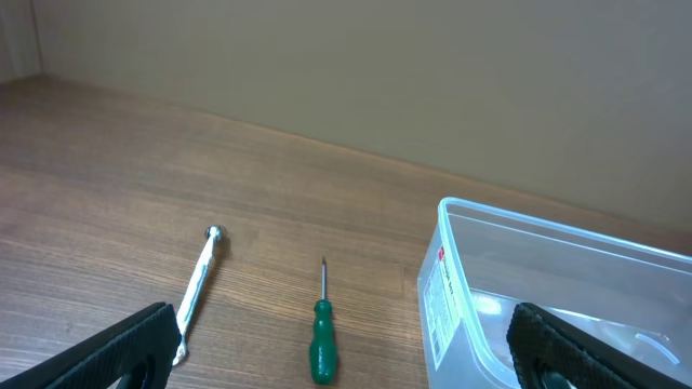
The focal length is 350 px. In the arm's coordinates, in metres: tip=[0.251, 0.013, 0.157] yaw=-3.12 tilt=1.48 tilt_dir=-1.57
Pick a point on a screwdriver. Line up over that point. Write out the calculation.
Screwdriver: at (322, 346)
Spot straight below the gripper: below the picture
Offset right in the picture ≈ 0.019 m
Offset up in the picture ≈ 0.101 m
Picture right, in the arm's axes = (cos(yaw), sin(yaw)) = (cos(-3.12), sin(-3.12)) = (-1.000, -0.022)
Picture up, in the arm's axes = (-sin(yaw), cos(yaw)) = (0.022, -1.000)
Move = offset right * picture right + offset up * picture up = 0.019 * (-1.000, -0.022) + 0.101 * (0.022, -1.000) = (-0.017, -0.101) m
New position = tip + move = (0.251, 0.013) + (-0.017, -0.101) = (0.234, -0.088) m
Length of the move = sqrt((-0.017)^2 + (-0.101)^2) = 0.102 m
Lined up to begin with (within 0.02 m)? 0.102 >= 0.02, so no
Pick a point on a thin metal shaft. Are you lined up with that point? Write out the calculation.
Thin metal shaft: at (322, 257)
Spot straight below the gripper: below the picture
Offset right in the picture ≈ 0.014 m
Offset up in the picture ≈ 0.215 m
Picture right, in the arm's axes = (cos(yaw), sin(yaw)) = (cos(-3.12), sin(-3.12)) = (-1.000, -0.022)
Picture up, in the arm's axes = (-sin(yaw), cos(yaw)) = (0.022, -1.000)
Move = offset right * picture right + offset up * picture up = 0.014 * (-1.000, -0.022) + 0.215 * (0.022, -1.000) = (-0.009, -0.215) m
New position = tip + move = (0.251, 0.013) + (-0.009, -0.215) = (0.242, -0.202) m
Length of the move = sqrt((-0.009)^2 + (-0.215)^2) = 0.215 m
Lined up (within 0.02 m)? 0.215 >= 0.02, so no
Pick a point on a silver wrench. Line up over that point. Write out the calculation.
Silver wrench: at (217, 230)
Spot straight below the gripper: below the picture
Offset right in the picture ≈ -0.092 m
Offset up in the picture ≈ 0.206 m
Picture right, in the arm's axes = (cos(yaw), sin(yaw)) = (cos(-3.12), sin(-3.12)) = (-1.000, -0.022)
Picture up, in the arm's axes = (-sin(yaw), cos(yaw)) = (0.022, -1.000)
Move = offset right * picture right + offset up * picture up = -0.092 * (-1.000, -0.022) + 0.206 * (0.022, -1.000) = (0.097, -0.204) m
New position = tip + move = (0.251, 0.013) + (0.097, -0.204) = (0.348, -0.191) m
Length of the move = sqrt(0.097^2 + (-0.204)^2) = 0.226 m
Lined up to begin with (within 0.02 m)? 0.226 >= 0.02, so no
